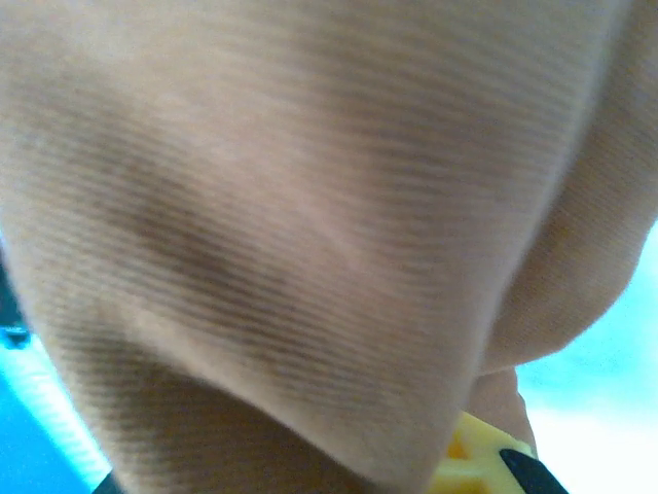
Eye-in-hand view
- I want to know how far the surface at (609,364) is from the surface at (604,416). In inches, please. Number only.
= 1.1
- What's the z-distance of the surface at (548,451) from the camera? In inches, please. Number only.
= 8.1
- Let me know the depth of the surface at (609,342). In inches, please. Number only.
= 6.9
